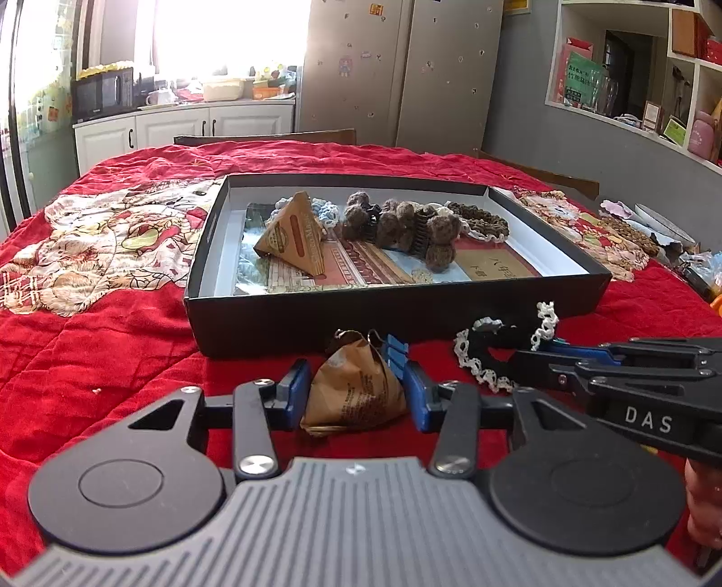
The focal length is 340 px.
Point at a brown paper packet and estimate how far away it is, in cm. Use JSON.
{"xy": [292, 237], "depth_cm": 23.4}
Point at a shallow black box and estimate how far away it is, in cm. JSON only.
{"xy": [229, 324], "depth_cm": 16.1}
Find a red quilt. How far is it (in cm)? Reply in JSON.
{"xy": [76, 374], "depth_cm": 14.1}
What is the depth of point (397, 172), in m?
0.524
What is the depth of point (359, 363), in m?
0.139
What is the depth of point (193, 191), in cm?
37.3
